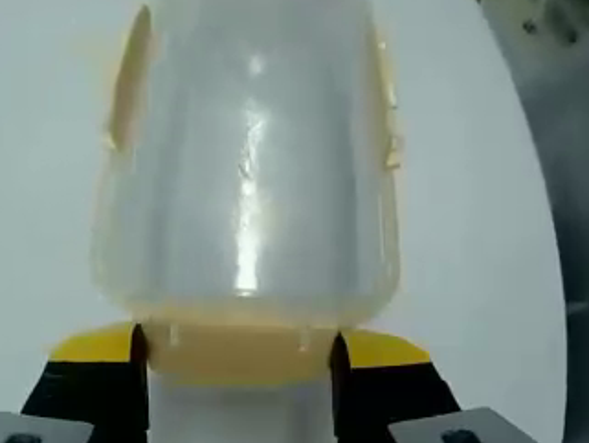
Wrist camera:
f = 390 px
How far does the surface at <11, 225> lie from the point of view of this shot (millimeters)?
192mm
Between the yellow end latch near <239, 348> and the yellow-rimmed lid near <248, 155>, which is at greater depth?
the yellow-rimmed lid
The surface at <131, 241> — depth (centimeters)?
17.7cm
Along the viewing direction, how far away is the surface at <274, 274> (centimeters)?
18.0cm
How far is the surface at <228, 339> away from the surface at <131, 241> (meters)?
0.090m
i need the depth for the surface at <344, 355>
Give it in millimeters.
103mm
